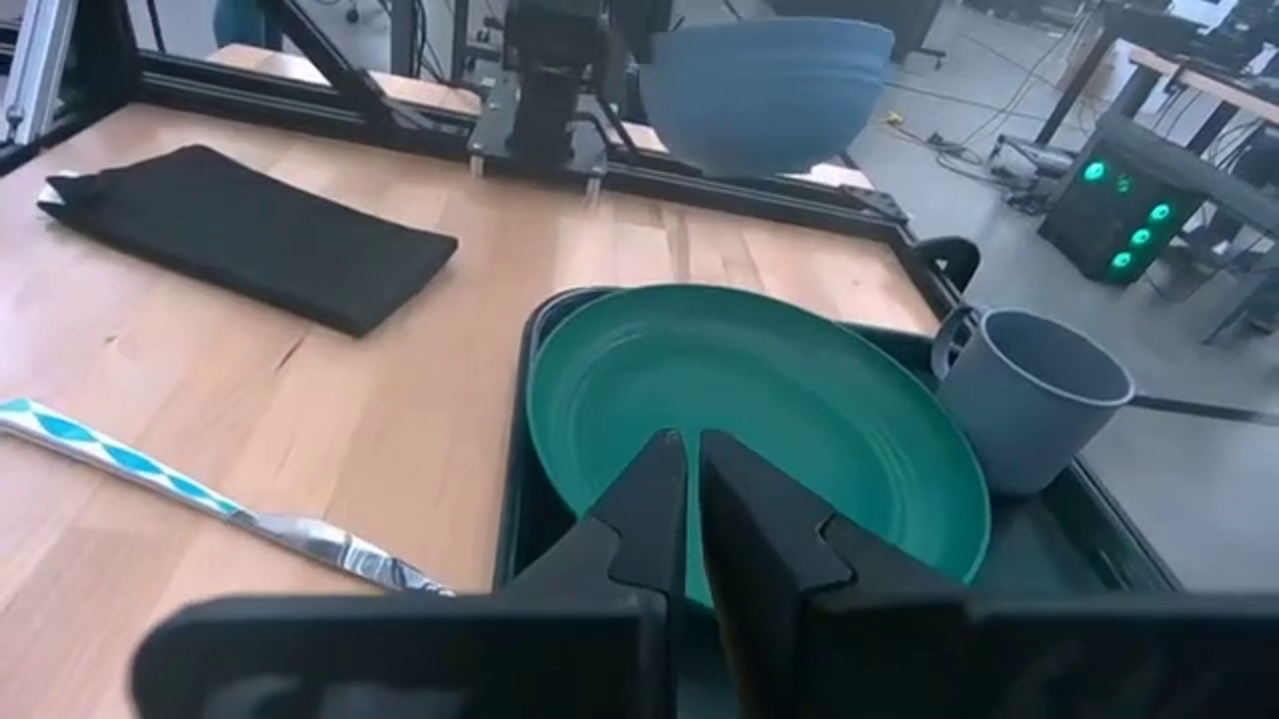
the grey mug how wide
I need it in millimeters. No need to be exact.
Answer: 117 millimetres
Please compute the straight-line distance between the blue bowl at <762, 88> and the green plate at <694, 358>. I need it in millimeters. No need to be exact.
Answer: 169 millimetres
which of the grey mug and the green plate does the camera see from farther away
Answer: The green plate
